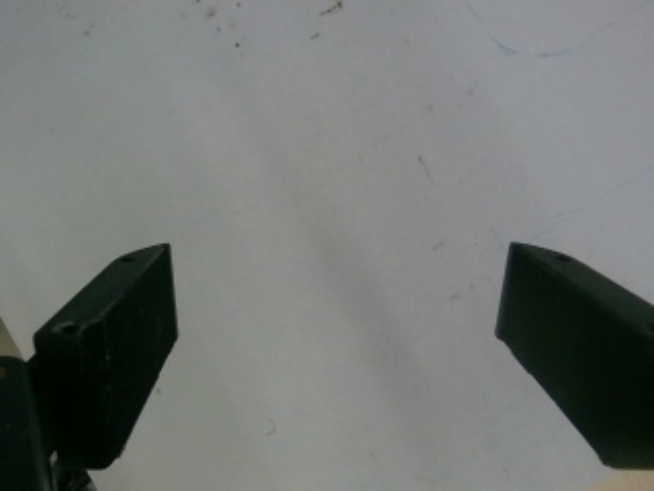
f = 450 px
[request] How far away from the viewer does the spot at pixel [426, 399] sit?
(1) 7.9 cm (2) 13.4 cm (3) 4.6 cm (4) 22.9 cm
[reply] 4
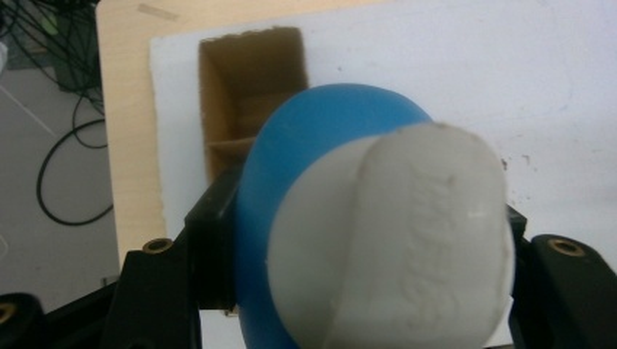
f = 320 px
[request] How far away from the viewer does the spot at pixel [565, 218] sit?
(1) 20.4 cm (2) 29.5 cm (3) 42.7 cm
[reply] 3
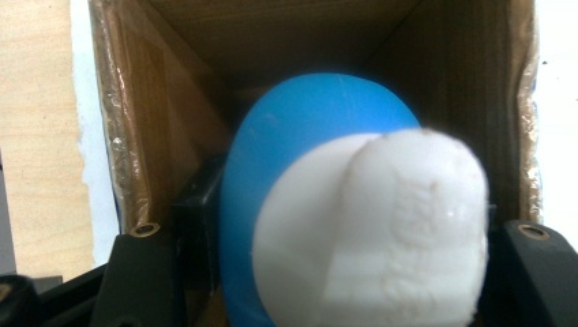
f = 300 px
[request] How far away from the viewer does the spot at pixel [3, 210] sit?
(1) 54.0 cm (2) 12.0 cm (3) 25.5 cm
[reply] 3
